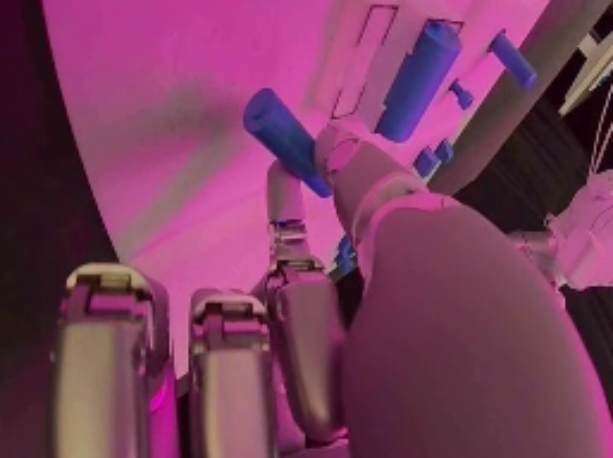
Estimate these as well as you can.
Q: In this image, is the long blue block near [420, 79] narrower than 40 millimetres? Answer in JSON.
A: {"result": true}
Q: what depth is the long blue block near [420, 79] at
I need it in millimetres. Answer in JSON.
A: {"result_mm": 161}
Q: What's the physical length of the long blue block near [420, 79] (millimetres)? Answer in JSON.
A: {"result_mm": 65}
